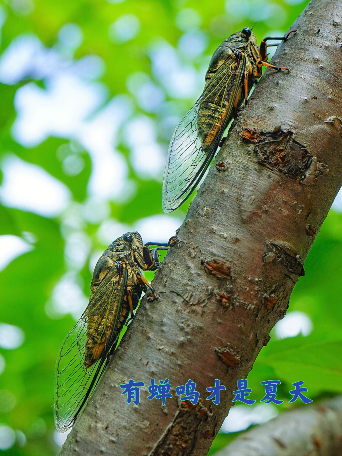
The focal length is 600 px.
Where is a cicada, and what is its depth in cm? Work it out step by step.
Pixel: (102, 322)
Edges: (57, 429), (140, 236)
Size in the image = sqrt((140 - 57)^2 + (429 - 236)^2) = 210 px
Actual size ≈ 5.9 cm
Distance from the camera = focal length * actual size / size in the image = 600 * 5.9 / 210 = 16.9 cm
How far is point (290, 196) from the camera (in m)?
0.131
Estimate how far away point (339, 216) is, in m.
0.225
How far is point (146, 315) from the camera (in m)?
0.131
